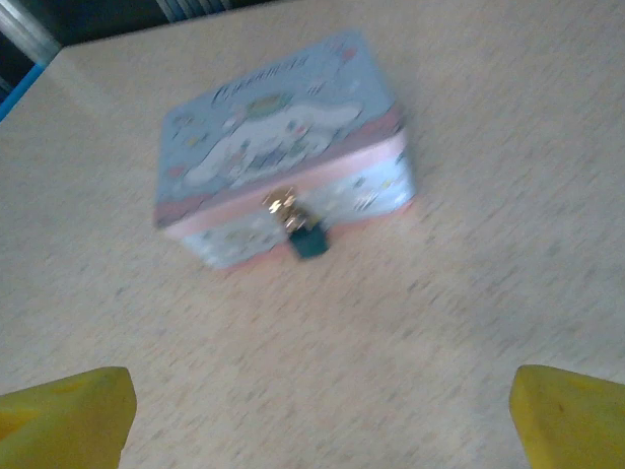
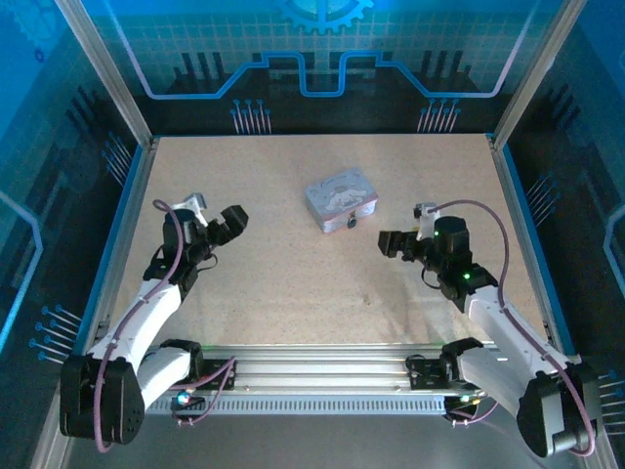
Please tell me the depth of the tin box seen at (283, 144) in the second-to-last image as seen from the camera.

261mm

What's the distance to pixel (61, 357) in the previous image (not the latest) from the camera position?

335mm

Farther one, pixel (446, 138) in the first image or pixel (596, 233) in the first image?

pixel (446, 138) in the first image

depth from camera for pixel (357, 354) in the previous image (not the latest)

249mm

